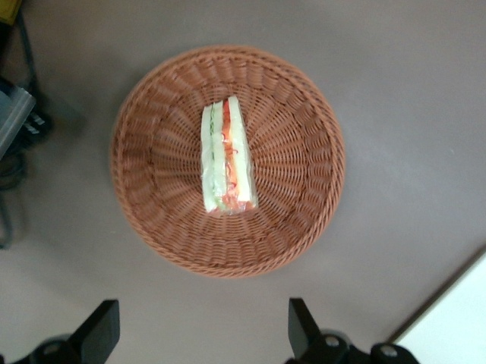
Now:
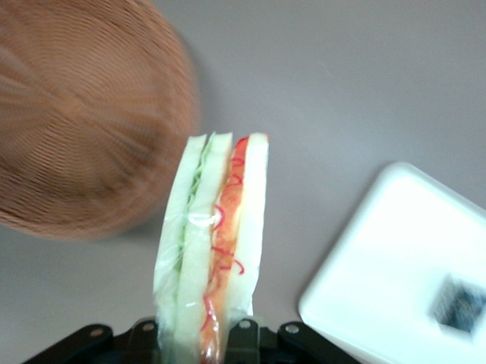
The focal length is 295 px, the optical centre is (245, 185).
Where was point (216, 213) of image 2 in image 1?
moved
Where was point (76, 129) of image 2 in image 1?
hidden
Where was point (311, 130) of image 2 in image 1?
[430, 207]
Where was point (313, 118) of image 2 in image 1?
[434, 197]
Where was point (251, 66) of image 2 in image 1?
[388, 147]
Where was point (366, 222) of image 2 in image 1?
[464, 291]
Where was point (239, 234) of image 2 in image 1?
moved
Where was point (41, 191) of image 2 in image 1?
[194, 233]
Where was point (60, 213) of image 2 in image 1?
[212, 256]
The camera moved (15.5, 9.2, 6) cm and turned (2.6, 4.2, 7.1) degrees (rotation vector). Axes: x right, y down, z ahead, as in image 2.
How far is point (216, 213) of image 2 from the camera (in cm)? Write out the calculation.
In image 1: it moved, so can't triangulate
Depth by eye ≈ 12.2 cm
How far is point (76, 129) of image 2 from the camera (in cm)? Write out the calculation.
In image 1: hidden, so can't triangulate
Depth by eye ≈ 35.2 cm
